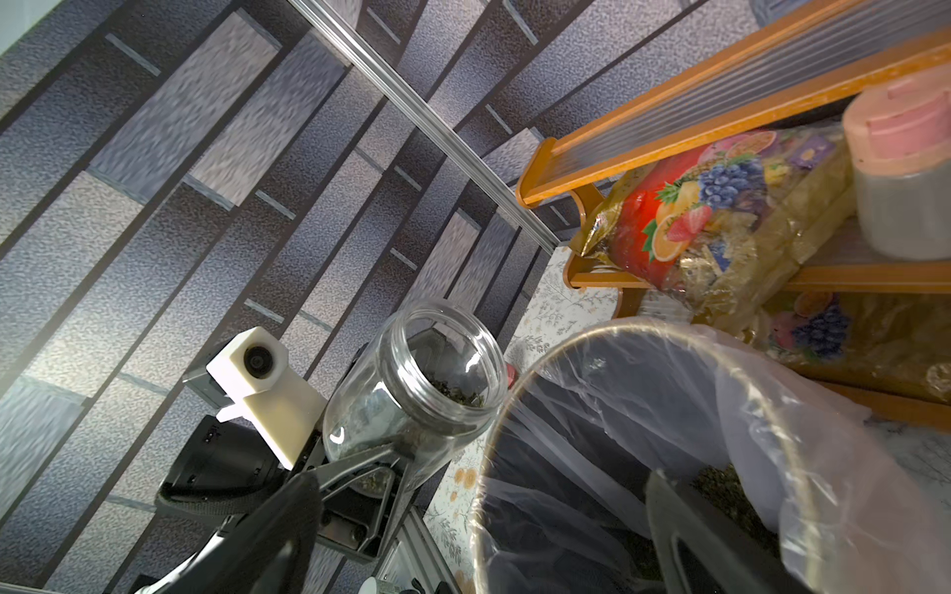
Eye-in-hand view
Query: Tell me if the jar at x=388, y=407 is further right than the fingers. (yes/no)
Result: No
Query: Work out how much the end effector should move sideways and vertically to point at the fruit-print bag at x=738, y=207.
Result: Shift 235 mm right and 22 mm up.
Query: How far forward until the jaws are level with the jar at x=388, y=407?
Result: Roughly 59 mm ahead of the tips.
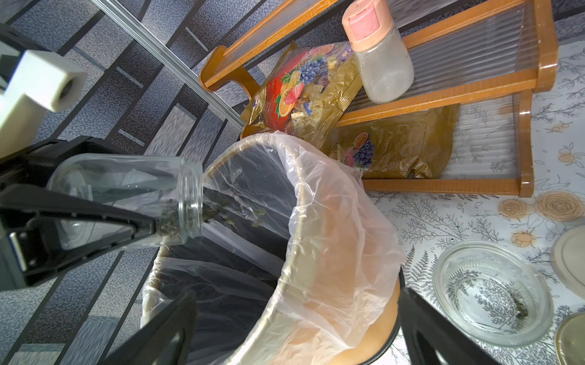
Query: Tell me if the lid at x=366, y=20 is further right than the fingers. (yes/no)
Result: Yes
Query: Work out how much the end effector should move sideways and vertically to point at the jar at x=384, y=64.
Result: Shift 109 mm right and 99 mm up.
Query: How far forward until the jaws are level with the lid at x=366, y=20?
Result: Roughly 209 mm ahead of the tips.
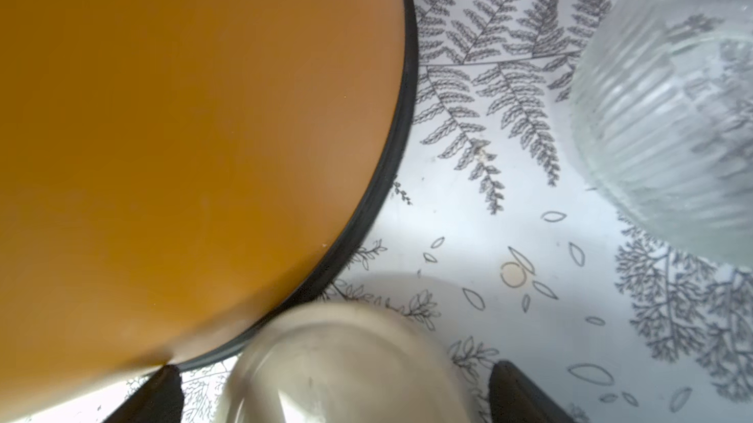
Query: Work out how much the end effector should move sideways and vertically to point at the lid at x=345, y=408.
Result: Shift 3 mm right and 10 mm down.
